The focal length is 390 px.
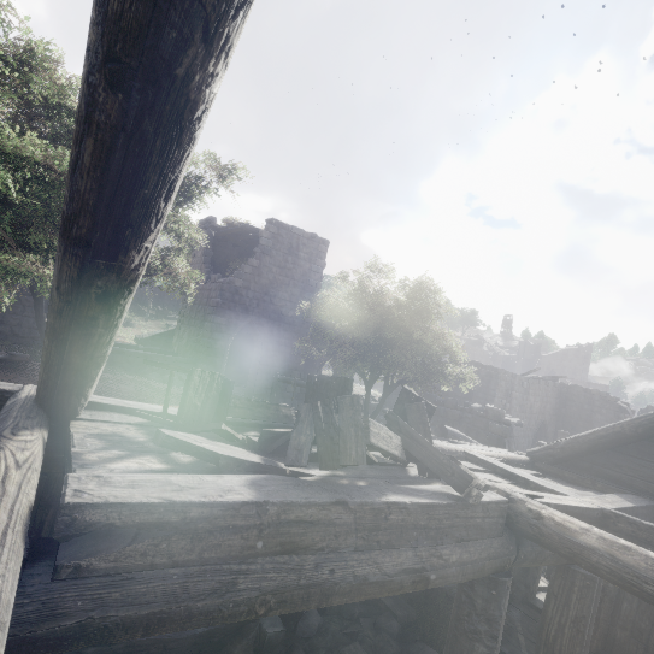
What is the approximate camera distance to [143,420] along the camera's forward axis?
421 centimetres

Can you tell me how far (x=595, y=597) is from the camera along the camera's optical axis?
5.38 metres

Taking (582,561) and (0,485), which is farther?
(582,561)

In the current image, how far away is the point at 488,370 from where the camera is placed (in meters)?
24.5

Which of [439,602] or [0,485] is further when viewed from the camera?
[439,602]

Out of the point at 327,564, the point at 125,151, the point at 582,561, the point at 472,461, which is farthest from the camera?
the point at 472,461

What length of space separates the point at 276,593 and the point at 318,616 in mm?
4209

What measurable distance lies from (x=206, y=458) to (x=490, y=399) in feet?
77.9

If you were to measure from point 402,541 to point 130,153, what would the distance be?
3.51m

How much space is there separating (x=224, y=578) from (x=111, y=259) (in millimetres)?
2091

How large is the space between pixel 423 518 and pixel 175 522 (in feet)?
7.31

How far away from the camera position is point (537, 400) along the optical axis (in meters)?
28.3

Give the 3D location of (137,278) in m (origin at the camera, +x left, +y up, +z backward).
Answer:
(1.10, 0.28, -2.16)

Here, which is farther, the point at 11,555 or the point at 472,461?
the point at 472,461

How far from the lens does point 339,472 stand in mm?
4181

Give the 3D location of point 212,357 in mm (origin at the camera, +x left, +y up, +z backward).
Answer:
(5802, -1531, -19060)

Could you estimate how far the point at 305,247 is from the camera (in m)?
22.0

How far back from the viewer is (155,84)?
4.17ft

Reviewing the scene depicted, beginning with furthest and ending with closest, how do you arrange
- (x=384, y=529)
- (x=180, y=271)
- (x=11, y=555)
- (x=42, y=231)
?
1. (x=180, y=271)
2. (x=42, y=231)
3. (x=384, y=529)
4. (x=11, y=555)

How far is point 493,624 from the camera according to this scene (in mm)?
4349

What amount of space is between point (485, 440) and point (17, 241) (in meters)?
14.2

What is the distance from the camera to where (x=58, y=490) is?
13.5 feet

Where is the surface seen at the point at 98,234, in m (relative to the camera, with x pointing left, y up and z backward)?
(1.08, 0.44, -1.75)
